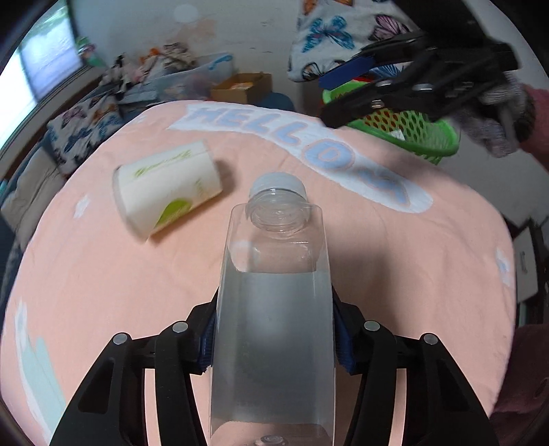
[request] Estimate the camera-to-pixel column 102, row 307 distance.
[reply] about 14.0 centimetres
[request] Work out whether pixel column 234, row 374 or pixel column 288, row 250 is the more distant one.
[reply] pixel column 288, row 250
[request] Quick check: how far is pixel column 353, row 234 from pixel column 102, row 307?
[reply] about 23.6 centimetres
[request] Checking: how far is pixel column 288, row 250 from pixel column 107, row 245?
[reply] about 19.9 centimetres
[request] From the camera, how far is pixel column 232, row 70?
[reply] about 88.2 centimetres
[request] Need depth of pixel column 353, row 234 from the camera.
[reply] about 16.2 centimetres
